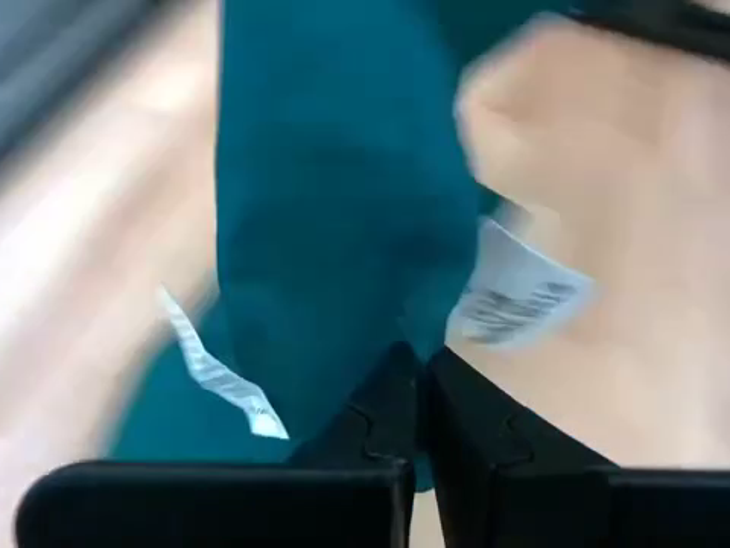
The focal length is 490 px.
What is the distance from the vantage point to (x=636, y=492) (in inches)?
1.36

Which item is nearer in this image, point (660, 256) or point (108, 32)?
point (660, 256)

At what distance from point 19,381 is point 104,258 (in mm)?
109

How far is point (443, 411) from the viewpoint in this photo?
0.262 feet

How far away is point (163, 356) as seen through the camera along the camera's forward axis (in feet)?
1.17

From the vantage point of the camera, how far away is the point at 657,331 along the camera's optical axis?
0.40 meters

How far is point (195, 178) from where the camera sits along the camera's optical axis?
17.60 inches

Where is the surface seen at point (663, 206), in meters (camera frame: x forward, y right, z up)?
(0.463, 0.284, 0.064)

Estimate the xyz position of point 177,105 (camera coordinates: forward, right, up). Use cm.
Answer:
(49.2, -18.7, 16.7)

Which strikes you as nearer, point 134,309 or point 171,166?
point 134,309

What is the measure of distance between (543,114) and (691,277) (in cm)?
21.8

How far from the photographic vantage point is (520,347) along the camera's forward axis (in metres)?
0.38

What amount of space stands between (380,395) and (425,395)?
0.040ft

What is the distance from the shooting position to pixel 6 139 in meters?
0.45

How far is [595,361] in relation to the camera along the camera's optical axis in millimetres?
379

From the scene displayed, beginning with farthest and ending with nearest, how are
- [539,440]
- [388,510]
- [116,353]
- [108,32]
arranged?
[108,32], [116,353], [539,440], [388,510]

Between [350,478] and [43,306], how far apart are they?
1.373 ft
